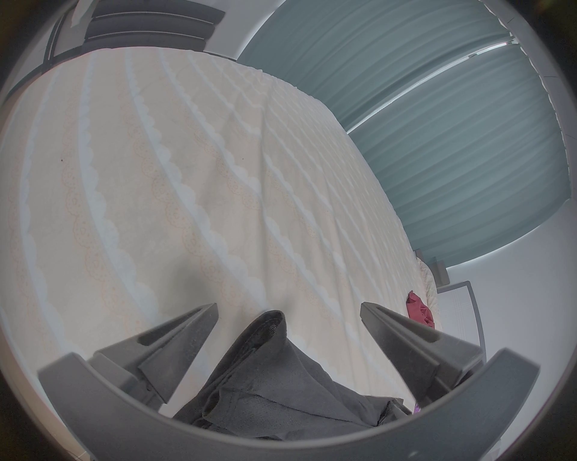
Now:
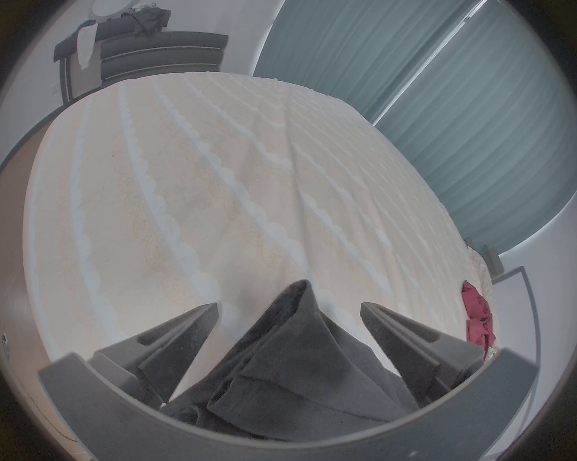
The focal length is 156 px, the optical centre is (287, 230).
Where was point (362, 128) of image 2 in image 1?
[336, 137]
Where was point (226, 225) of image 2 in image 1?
[184, 261]
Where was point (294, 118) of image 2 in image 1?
[271, 121]
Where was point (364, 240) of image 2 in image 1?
[321, 266]
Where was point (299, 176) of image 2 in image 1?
[265, 197]
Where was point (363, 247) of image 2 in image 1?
[319, 273]
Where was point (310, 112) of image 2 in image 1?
[288, 115]
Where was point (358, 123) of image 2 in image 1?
[333, 131]
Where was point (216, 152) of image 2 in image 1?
[177, 162]
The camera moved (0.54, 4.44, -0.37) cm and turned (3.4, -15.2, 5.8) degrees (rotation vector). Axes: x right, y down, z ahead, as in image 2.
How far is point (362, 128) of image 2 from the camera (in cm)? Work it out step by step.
Same point in image 1: (336, 137)
Lens distortion: too large to triangulate
Depth by eye ~ 61.9 cm
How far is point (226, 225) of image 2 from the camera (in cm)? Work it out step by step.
Same point in image 1: (184, 261)
Lens distortion: too large to triangulate
Depth by eye ~ 13.4 cm
